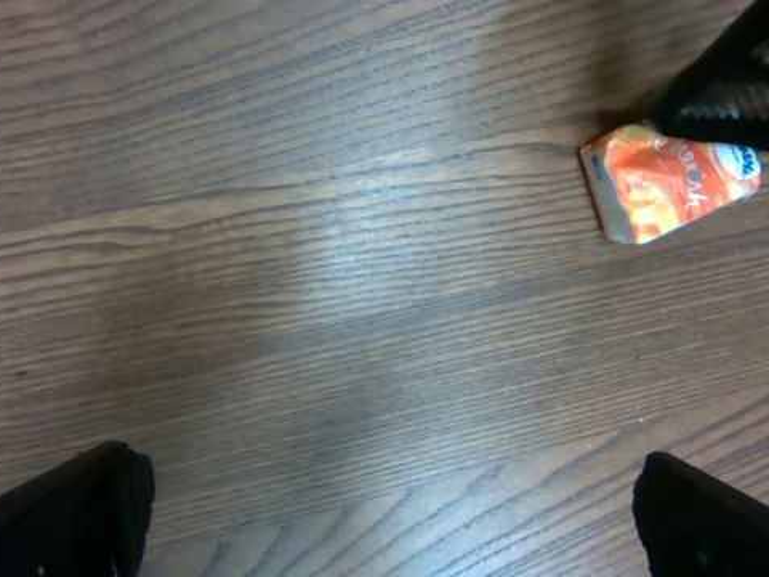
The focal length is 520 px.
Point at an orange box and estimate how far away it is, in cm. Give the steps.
Location: (665, 178)
Opposite edges: (651, 129), (692, 219)
Size in the image = √((692 − 651)² + (219 − 129)²) = 99 px
Real size ≈ 4.7 cm
Distance = focal length × real size / size in the image = 520 × 4.7 / 99 = 24.7 cm
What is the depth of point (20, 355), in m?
0.228
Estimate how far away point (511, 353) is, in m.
0.265
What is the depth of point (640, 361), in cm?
27.8
